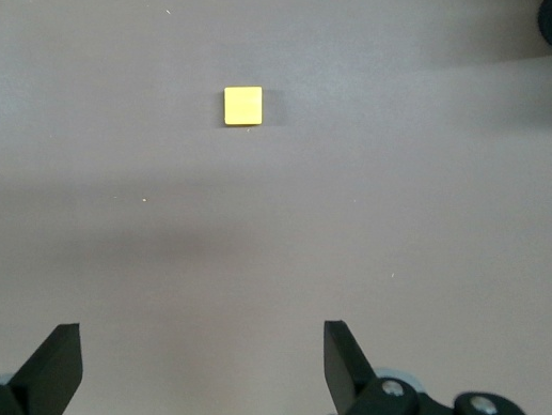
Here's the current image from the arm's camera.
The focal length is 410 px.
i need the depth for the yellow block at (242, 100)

I'd say 55.0 centimetres.

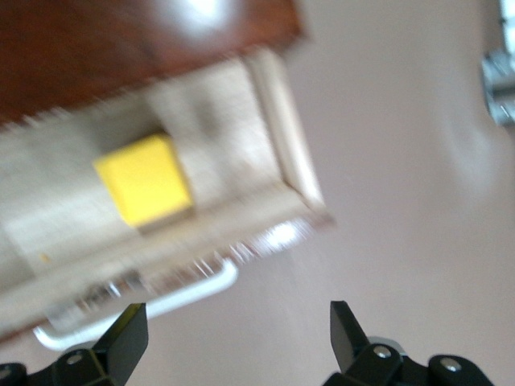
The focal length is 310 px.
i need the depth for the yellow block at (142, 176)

I'd say 21.8 centimetres.

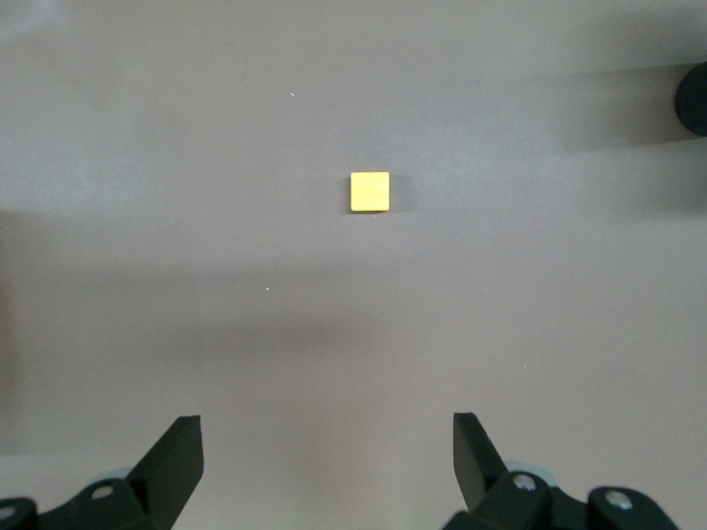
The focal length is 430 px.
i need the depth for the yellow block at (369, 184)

I'd say 55.0 centimetres.

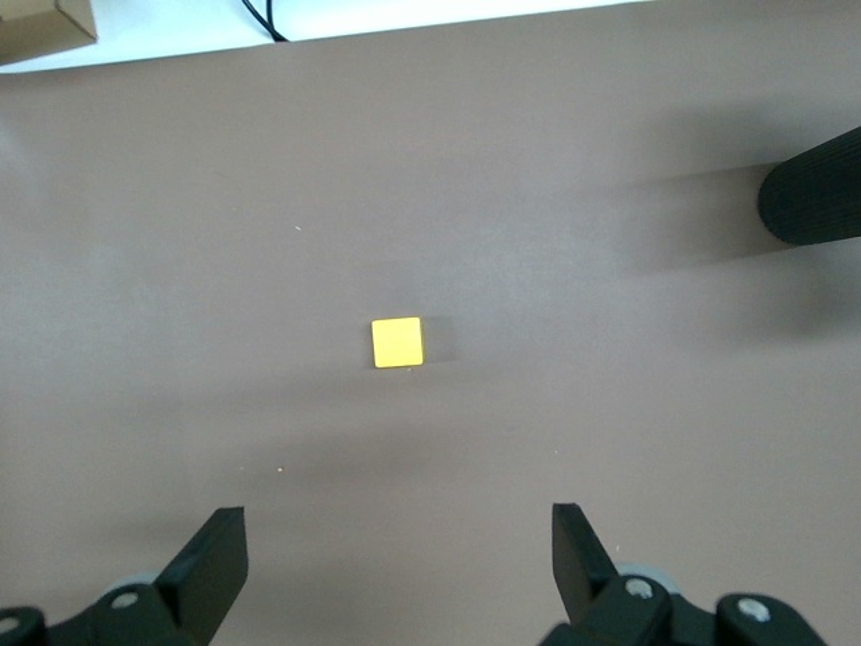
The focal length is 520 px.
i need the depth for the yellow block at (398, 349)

I'd say 53.5 centimetres.

